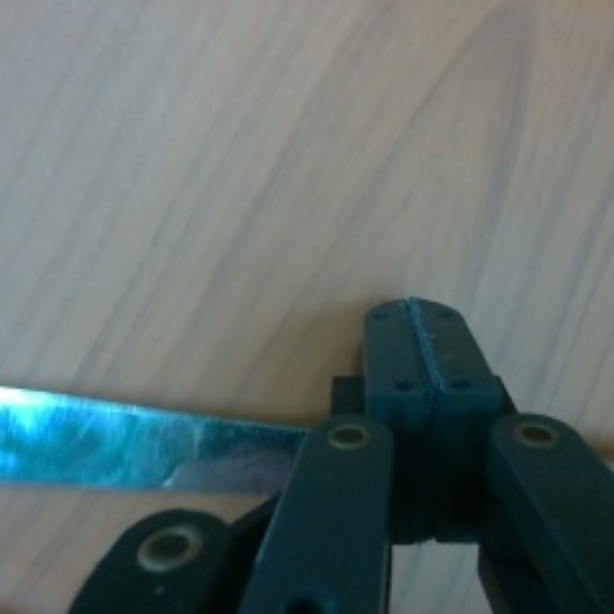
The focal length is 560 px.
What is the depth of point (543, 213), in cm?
12.7
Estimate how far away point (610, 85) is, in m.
0.128
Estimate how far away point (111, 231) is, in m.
0.112
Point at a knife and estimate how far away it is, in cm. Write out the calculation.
Pixel: (62, 436)
Endpoints: (56, 484), (61, 395)
Apparent size = sqrt((61 - 56)^2 + (484 - 395)^2) = 89 px
Physical size: about 1.9 cm
Distance = focal length * physical size / apparent size = 560 * 1.9 / 89 = 12.0 cm
